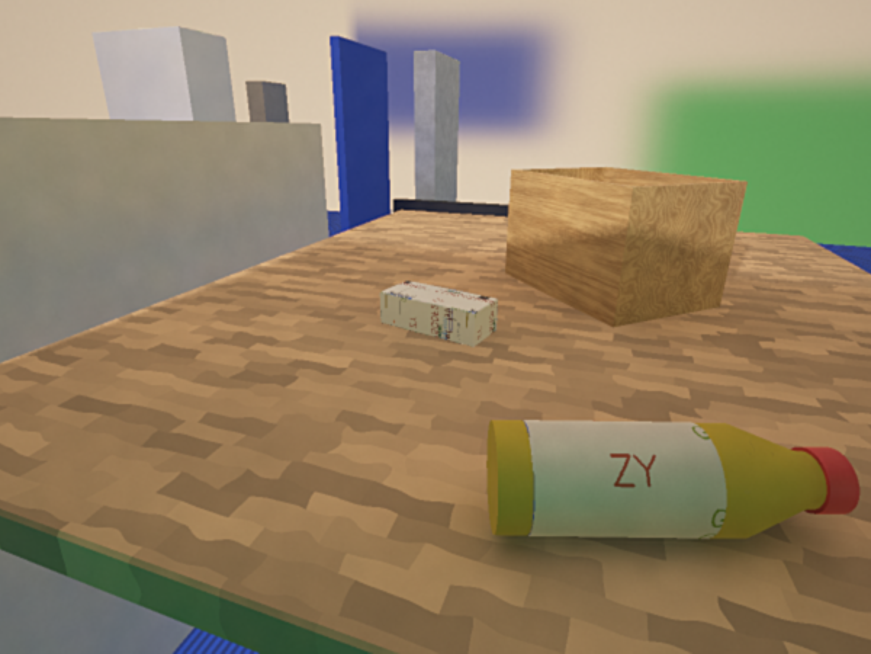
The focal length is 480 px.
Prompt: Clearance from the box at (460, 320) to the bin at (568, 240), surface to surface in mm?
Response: 109

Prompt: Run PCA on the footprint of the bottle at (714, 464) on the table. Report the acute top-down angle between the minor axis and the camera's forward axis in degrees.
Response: 1

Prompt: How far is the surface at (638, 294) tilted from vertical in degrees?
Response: 0

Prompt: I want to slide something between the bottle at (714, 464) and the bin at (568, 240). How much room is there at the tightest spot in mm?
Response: 223

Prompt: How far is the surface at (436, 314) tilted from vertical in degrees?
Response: 0

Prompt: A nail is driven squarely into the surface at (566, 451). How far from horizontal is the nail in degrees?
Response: 64

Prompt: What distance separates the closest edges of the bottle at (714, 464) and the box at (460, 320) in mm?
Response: 172

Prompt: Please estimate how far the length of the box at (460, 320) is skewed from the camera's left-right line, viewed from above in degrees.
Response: 32

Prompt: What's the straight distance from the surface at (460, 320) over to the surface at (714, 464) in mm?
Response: 243

